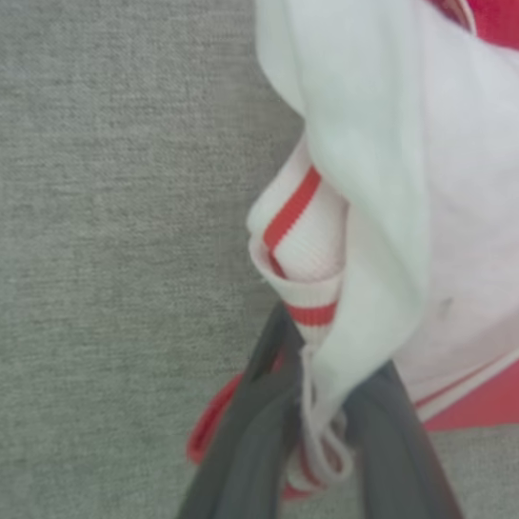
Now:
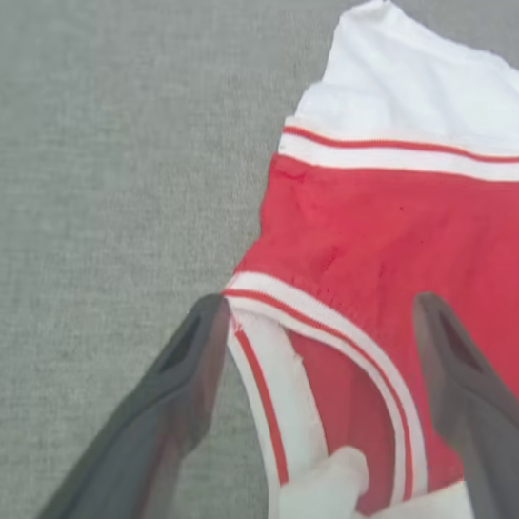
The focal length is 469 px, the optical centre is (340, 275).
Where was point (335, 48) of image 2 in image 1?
out of view
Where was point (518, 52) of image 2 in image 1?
out of view
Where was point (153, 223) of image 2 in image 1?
[53, 29]
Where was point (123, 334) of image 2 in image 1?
[34, 207]
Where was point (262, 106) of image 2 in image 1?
out of view
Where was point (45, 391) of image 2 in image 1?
out of view
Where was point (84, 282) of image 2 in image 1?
out of view
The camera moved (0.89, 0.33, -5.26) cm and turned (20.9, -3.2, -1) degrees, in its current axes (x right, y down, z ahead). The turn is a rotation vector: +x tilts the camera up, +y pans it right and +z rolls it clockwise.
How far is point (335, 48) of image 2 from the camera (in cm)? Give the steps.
Match in image 1: out of view, so can't triangulate
Estimated depth ~ 25.8 cm
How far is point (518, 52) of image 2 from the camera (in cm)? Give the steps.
Match in image 1: out of view, so can't triangulate
Estimated depth ~ 28.9 cm
